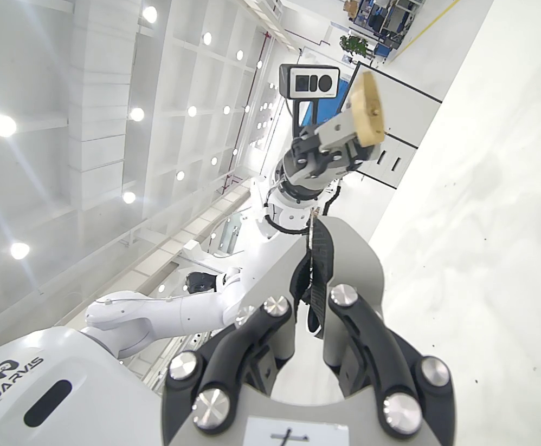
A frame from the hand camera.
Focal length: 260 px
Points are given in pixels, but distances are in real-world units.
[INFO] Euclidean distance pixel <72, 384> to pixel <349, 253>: 46.4 centimeters
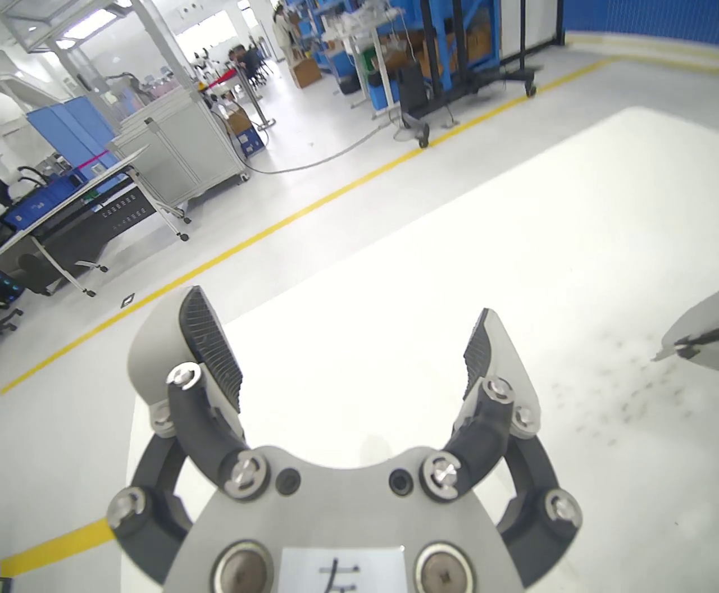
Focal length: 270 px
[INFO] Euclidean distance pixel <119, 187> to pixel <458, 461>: 298.9 centimeters
